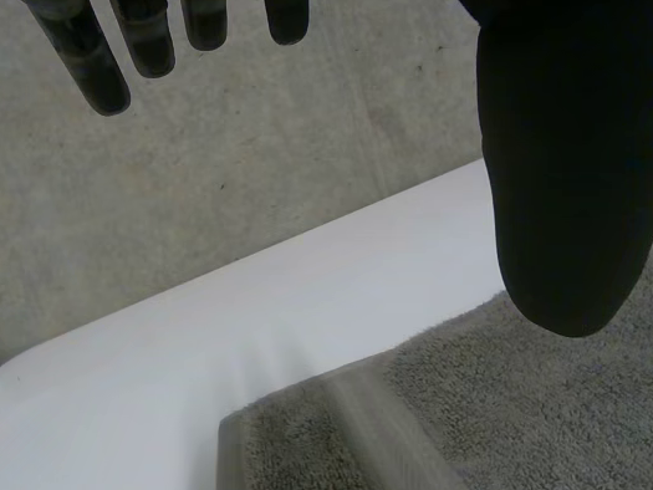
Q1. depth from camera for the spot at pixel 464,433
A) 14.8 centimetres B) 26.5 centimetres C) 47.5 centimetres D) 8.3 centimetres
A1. B)

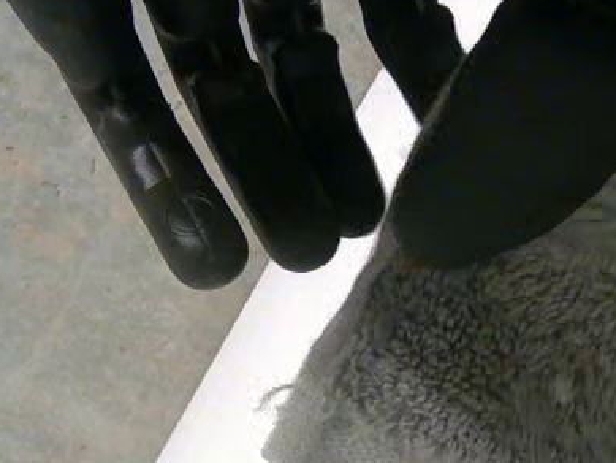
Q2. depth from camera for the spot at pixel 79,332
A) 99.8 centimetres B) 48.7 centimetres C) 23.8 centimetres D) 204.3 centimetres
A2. B)

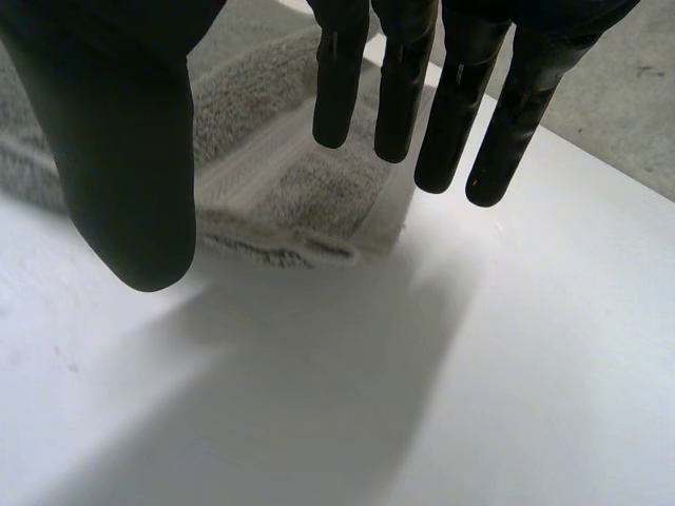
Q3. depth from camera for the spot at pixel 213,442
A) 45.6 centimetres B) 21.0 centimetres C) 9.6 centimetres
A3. B)

